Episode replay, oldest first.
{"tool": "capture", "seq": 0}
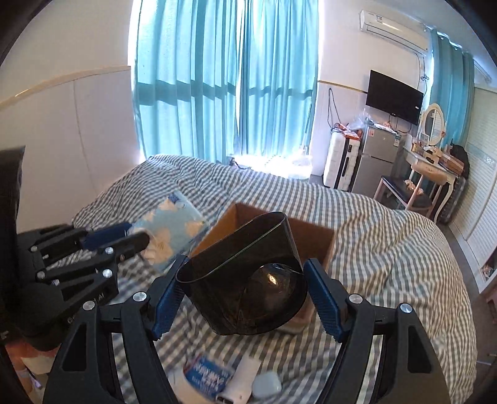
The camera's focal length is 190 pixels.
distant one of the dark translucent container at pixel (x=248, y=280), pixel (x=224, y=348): pixel (x=224, y=348)
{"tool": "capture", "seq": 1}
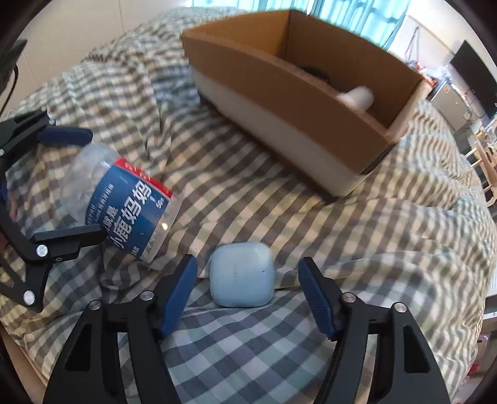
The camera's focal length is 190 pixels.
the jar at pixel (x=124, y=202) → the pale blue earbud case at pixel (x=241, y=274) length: 9.0 cm
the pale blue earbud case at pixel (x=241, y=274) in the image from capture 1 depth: 12.5 cm
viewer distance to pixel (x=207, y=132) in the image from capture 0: 162.4 cm
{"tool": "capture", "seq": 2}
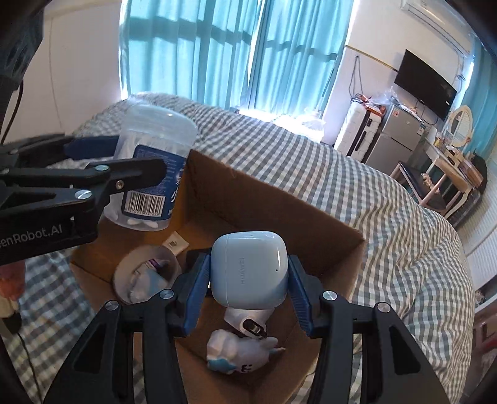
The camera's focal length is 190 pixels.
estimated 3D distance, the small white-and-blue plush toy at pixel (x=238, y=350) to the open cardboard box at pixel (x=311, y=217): 14.3 cm
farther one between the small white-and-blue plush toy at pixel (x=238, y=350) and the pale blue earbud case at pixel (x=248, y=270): the small white-and-blue plush toy
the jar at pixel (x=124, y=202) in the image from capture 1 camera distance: 10.0 cm
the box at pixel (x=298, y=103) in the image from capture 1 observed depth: 10.9 cm
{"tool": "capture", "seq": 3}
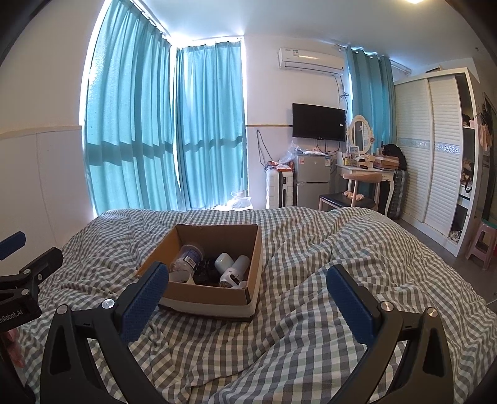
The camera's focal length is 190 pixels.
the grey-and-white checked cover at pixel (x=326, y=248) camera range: 48.0 cm
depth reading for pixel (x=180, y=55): 184.8 cm
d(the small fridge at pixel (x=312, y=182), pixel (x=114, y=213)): 187.0 cm
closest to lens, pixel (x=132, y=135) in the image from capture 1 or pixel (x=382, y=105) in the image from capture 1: pixel (x=132, y=135) in the image from capture 1
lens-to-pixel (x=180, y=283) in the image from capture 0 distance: 8.5 cm
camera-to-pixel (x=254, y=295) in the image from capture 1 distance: 11.7 cm
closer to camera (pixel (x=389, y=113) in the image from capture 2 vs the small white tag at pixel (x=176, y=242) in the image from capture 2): the small white tag at pixel (x=176, y=242) in the image from capture 2
